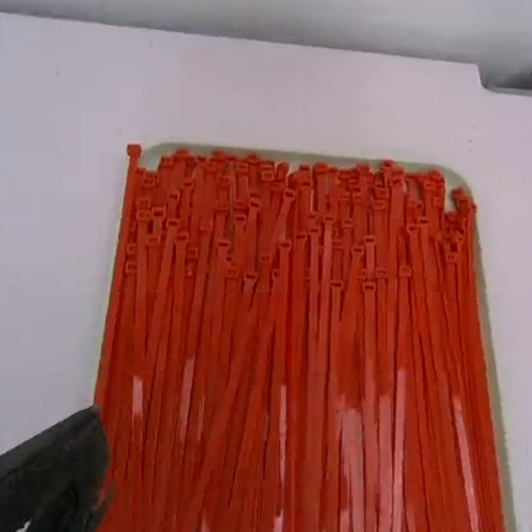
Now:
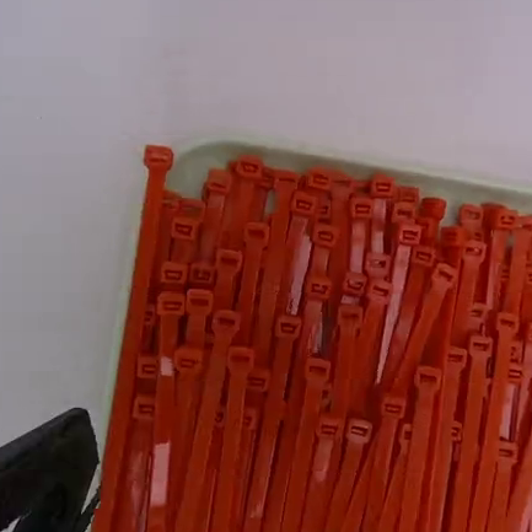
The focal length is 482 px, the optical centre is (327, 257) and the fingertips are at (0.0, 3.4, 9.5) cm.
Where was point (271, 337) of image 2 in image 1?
[198, 231]
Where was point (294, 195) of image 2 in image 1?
[206, 163]
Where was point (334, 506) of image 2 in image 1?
[240, 313]
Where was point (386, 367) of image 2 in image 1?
[262, 244]
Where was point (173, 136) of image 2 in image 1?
[143, 139]
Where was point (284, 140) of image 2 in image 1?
[203, 137]
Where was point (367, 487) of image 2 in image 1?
[258, 303]
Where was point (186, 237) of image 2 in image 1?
[150, 185]
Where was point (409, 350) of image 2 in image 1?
[274, 235]
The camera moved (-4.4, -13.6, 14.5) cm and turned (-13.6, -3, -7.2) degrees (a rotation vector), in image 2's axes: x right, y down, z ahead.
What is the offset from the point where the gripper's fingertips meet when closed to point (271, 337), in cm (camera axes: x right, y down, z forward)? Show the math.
Same point in image 1: (198, 231)
Lens distortion: small
Corrected for the turn = (198, 231) rotated by (13.6, 3, 7.2) degrees = (231, 99)
Parallax in y = 99 - 337 = -238 px
Pixels from centre = 99 - 257 = -158 px
Depth = (focal length · move down - pixels from centre · move ahead) / parallax = (482 · (-13.6) - (-158) · 14.5) / (-238) = (-6555.2 - (-2291)) / (-238) = -4264.2 / (-238) = 17.9 cm
Right of the camera = (x - centre x) · depth / focal length = (271 - 327) · 17.9 / 482 = -2.1 cm
Down from the camera = (y - centre y) · depth / focal length = (337 - 257) · 17.9 / 482 = 3.0 cm
From the fingertips = (right, down, depth) - fingertips = (-2.1, 3.0, 17.9) - (0.0, 3.4, 9.5) = (-2.1, -0.4, 8.4) cm
If I closed now, would that point be between the fingertips? no
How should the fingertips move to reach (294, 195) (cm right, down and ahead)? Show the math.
Same point in image 1: (206, 163)
Lens distortion: small
Corrected for the turn = (206, 163) rotated by (13.6, 3, 7.2) degrees = (245, 24)
Parallax in y = 24 - 195 = -171 px
Pixels from centre = 24 - 257 = -233 px
Depth = (focal length · move down - pixels from centre · move ahead) / parallax = (482 · (-13.6) - (-233) · 14.5) / (-171) = (-6555.2 - (-3378.5)) / (-171) = -3176.7 / (-171) = 18.6 cm
Right of the camera = (x - centre x) · depth / focal length = (294 - 327) · 18.6 / 482 = -1.3 cm
Down from the camera = (y - centre y) · depth / focal length = (195 - 257) · 18.6 / 482 = -2.4 cm
From the fingertips = (right, down, depth) - fingertips = (-1.3, -2.4, 18.6) - (0.0, 3.4, 9.5) = (-1.3, -5.8, 9.1) cm
If I closed now, would that point be between the fingertips? no
